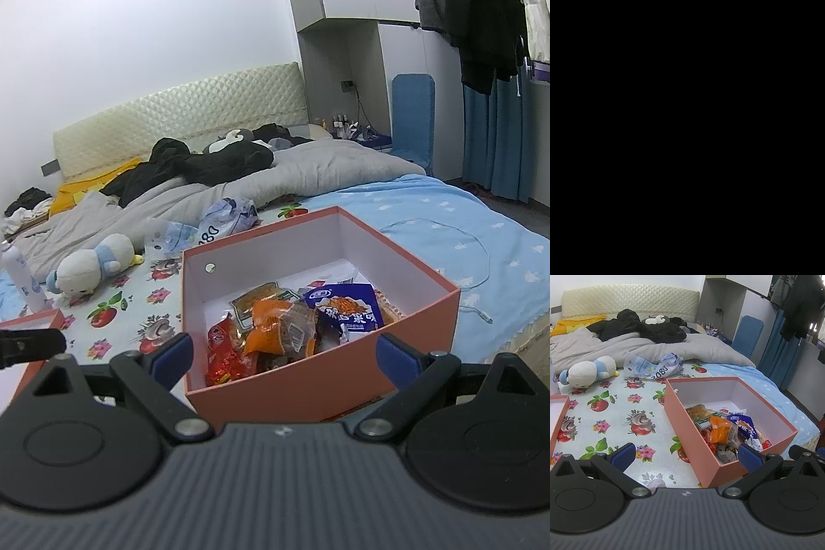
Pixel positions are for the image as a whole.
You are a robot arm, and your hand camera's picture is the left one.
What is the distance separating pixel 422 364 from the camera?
0.090 m

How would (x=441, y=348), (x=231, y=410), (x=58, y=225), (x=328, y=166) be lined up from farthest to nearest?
(x=58, y=225) > (x=328, y=166) > (x=441, y=348) > (x=231, y=410)

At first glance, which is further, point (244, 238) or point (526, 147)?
point (526, 147)

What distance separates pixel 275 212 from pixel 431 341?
0.661 m

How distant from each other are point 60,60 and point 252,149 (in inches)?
72.02

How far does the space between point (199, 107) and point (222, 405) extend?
2036 mm

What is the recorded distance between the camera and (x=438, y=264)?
538 mm

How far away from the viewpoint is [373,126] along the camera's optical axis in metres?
1.942

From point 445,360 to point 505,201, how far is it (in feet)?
8.158

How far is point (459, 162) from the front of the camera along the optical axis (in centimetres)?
203.8

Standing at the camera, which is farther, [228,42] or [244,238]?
[228,42]

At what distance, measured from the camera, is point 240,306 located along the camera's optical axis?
53.4cm

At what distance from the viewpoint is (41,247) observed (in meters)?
0.956

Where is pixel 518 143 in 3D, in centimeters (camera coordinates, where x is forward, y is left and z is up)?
(150.2, -164.7, 87.6)

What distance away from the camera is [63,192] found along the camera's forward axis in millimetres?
1703

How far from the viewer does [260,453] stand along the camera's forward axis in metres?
0.050

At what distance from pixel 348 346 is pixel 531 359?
374 mm

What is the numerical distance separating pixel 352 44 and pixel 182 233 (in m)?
1.918

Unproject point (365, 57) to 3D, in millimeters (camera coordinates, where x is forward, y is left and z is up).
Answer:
(1675, -599, 1460)

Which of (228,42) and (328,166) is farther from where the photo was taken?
(228,42)

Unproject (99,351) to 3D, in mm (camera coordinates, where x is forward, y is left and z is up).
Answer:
(520, 334, -148)

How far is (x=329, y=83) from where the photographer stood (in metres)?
1.935

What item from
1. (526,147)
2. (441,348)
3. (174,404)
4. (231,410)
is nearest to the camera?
(174,404)
